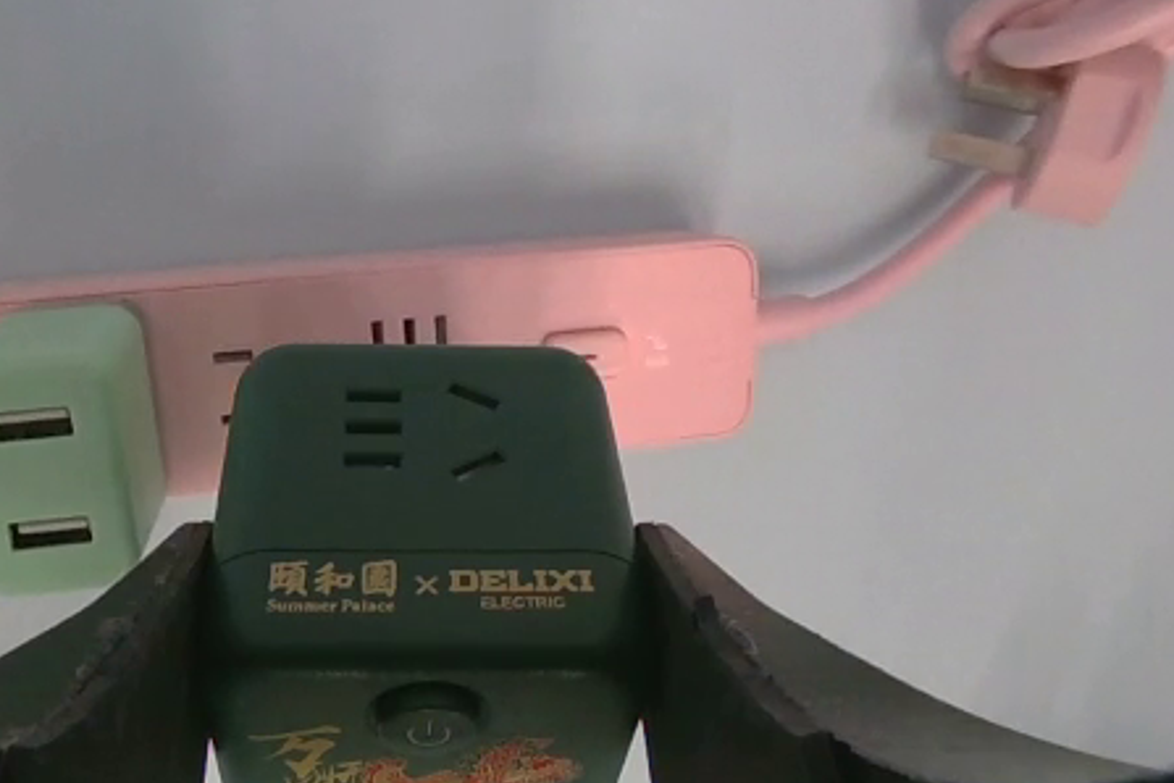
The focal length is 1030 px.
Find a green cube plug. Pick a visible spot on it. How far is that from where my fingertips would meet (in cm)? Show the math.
Where the fingertips would meet: pixel (434, 548), depth: about 14.9 cm
Green cube plug: pixel (51, 392), depth: about 15.3 cm
Ahead = object depth - fingertip depth = 15.3 - 14.9 = 0.4 cm
Right of the fingertips: about -5.8 cm
Down from the fingertips: about -2.3 cm
Total distance = sqrt(ahead^2 + right^2 + down^2) = sqrt(0.4^2 + (-5.8)^2 + (-2.3)^2) = 6.3 cm
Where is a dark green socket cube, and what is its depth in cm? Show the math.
Position in the image: (424, 589)
Opposite edges: (216, 599), (636, 599)
Size in the image = 636 - 216 = 420 px
True size: about 5.0 cm
Depth = focal length * true size / size in the image = 1030 * 5.0 / 420 = 12.3 cm
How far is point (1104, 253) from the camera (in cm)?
25.1
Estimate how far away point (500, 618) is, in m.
0.121
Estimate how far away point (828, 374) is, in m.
0.250
